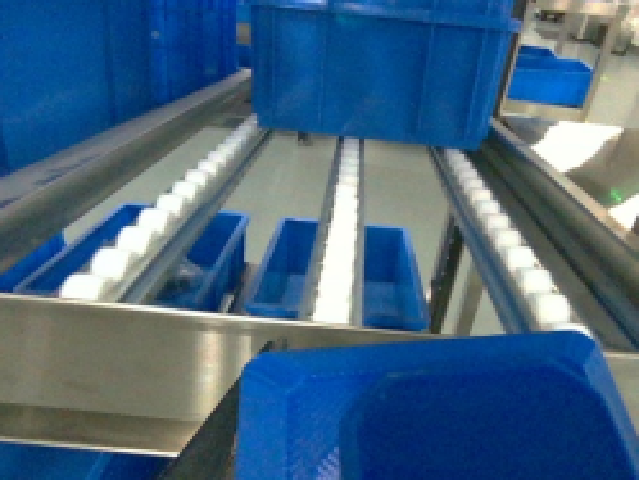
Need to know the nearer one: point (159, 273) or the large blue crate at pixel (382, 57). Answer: Point (159, 273)
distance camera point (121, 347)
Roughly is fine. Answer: ~0.25 metres
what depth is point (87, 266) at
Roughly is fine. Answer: ~0.35 metres
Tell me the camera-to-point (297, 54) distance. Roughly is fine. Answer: ~0.65 metres
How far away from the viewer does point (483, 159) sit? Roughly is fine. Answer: ~0.70 metres
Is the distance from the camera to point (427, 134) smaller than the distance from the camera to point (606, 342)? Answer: No
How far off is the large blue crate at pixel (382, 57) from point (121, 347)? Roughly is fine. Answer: ~0.51 metres
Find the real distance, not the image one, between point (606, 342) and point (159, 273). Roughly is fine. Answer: ~0.31 metres
